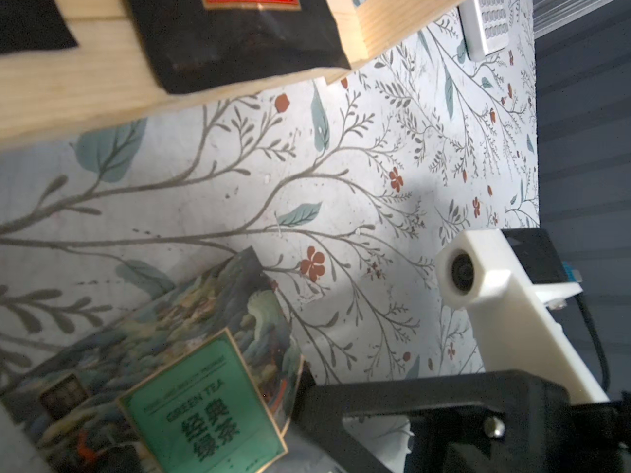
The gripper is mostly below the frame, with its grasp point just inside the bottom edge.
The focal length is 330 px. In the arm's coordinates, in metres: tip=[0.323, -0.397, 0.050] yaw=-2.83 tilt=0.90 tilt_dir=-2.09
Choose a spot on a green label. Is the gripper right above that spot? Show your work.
Green label: at (198, 412)
Going straight down, the gripper lands at: (235, 435)
Gap right in the picture: about -0.013 m
Gap up in the picture: about 0.009 m
Picture right, in the arm's axes = (cos(yaw), sin(yaw)) = (cos(-2.83), sin(-2.83)) = (-0.952, -0.307)
Picture up, in the arm's axes = (-sin(yaw), cos(yaw)) = (0.307, -0.952)
Move = gap right * picture right + gap up * picture up = -0.013 * (-0.952, -0.307) + 0.009 * (0.307, -0.952) = (0.015, -0.005) m
Target = tip + move = (0.323, -0.397) + (0.015, -0.005) = (0.338, -0.402) m
Length of the move = sqrt(0.015^2 + (-0.005)^2) = 0.016 m
Lined up (within 0.02 m)? 0.016 < 0.02, so yes
